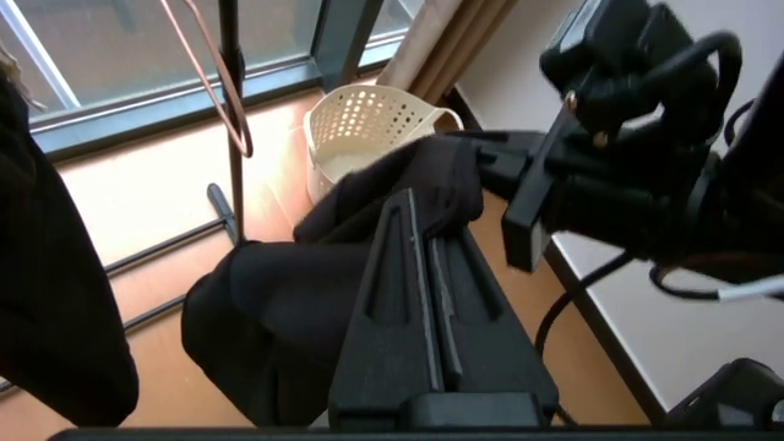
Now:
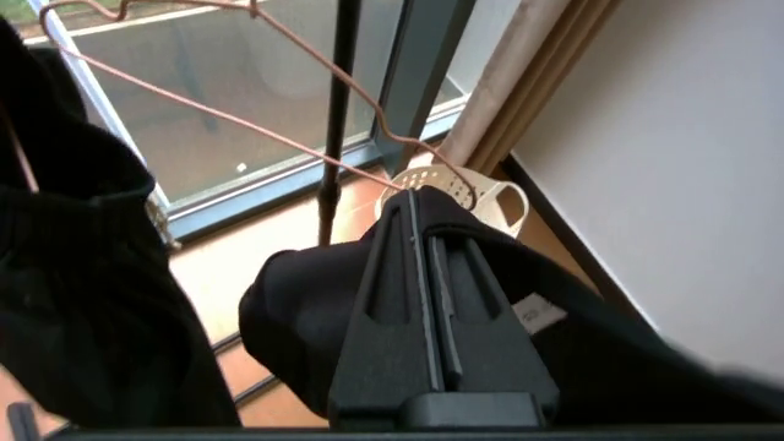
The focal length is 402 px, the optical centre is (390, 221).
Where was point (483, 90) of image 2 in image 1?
[429, 7]
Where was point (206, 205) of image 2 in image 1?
[119, 109]
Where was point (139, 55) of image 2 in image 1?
out of view
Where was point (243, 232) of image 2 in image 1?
[163, 144]
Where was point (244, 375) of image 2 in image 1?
[160, 291]
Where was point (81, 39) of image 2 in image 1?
out of view
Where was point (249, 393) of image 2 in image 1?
[165, 309]
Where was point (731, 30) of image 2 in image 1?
out of view
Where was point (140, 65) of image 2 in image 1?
out of view
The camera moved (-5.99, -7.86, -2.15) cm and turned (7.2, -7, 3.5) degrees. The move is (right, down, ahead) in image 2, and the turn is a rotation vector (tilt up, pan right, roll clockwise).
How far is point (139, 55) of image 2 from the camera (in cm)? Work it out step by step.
In image 1: out of view, so can't triangulate
Estimated depth ≈ 81.8 cm
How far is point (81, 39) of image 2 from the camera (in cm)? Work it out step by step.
In image 1: out of view, so can't triangulate
Estimated depth ≈ 73.8 cm
